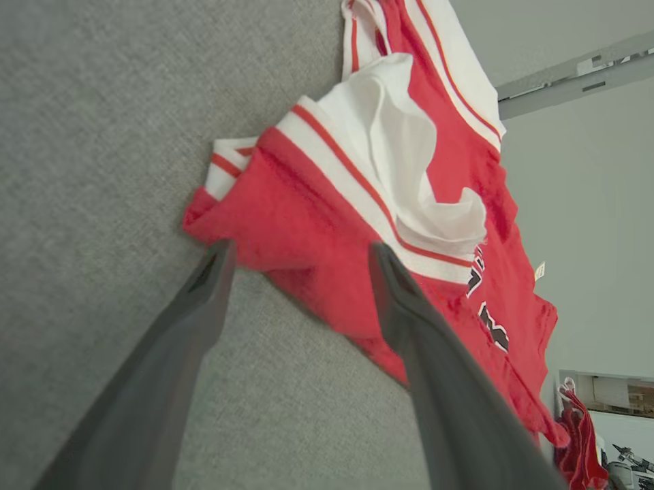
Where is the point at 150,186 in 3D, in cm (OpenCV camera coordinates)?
(-5.4, -1.8, 9.6)

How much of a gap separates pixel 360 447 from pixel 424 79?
22.9 centimetres

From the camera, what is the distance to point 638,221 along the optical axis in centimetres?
76.2

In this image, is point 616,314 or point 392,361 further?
point 616,314

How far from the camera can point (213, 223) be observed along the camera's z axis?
0.104 meters

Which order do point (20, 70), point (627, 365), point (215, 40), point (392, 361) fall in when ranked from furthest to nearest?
1. point (627, 365)
2. point (392, 361)
3. point (215, 40)
4. point (20, 70)

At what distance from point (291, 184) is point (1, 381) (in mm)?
99

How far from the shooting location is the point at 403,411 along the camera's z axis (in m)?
0.189

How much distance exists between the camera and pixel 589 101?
2.103ft

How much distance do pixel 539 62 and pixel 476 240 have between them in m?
0.620

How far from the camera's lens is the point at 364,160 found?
14.6cm

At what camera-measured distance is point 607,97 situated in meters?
0.627

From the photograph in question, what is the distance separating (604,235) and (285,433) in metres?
0.957

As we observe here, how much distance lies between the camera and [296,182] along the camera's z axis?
12.0 centimetres

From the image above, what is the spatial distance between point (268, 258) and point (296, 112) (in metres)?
0.053

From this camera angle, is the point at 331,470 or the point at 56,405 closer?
the point at 56,405

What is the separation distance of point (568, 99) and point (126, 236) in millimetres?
810

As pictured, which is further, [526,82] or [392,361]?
[526,82]

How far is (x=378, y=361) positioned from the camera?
172mm

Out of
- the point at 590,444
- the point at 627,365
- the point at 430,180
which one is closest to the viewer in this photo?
the point at 430,180

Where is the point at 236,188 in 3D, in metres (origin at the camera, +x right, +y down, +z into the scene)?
(-0.029, -0.018, 0.105)

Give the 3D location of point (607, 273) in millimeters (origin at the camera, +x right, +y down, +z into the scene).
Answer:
(699, 70, 880)

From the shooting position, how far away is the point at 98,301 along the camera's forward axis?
8.6 centimetres
